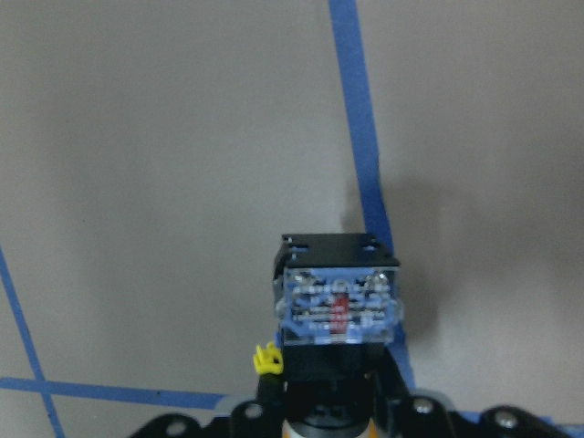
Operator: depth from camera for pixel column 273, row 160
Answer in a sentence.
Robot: The camera sees pixel column 273, row 160 at a depth of 19 centimetres.
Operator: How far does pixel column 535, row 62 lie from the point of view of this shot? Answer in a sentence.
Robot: The z-distance from the camera to pixel column 535, row 62 is 14 centimetres.
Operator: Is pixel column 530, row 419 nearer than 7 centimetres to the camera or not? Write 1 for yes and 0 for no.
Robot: 0
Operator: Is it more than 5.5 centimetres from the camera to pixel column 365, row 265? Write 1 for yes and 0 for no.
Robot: 1
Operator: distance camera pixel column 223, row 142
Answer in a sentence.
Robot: Pixel column 223, row 142 appears at a camera distance of 19 centimetres.
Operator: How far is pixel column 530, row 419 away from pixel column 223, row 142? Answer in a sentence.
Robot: From pixel column 530, row 419 to pixel column 223, row 142 it is 15 centimetres.
